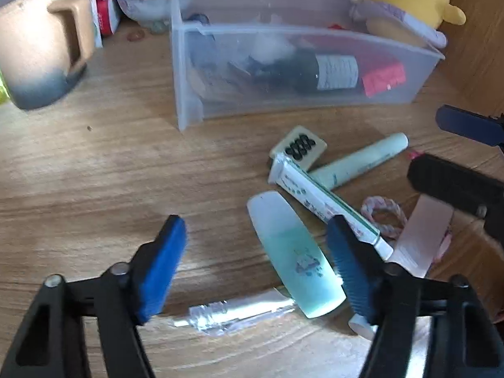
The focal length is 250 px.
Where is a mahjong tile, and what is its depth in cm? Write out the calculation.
Position in the image: (299, 146)
Edges: (282, 138), (314, 162)
Apparent size = sqrt((314 - 282)**2 + (162 - 138)**2) = 40 px
Physical size ~ 2.5 cm
Depth = focal length * physical size / apparent size = 250 * 2.5 / 40 = 15.6 cm
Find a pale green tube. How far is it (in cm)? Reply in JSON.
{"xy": [361, 159], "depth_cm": 16.1}
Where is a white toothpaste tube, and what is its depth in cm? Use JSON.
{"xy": [321, 201], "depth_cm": 12.8}
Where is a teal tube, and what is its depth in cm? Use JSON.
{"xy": [297, 253], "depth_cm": 10.6}
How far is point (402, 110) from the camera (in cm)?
23.5
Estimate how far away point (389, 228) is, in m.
0.14
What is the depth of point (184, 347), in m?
0.09
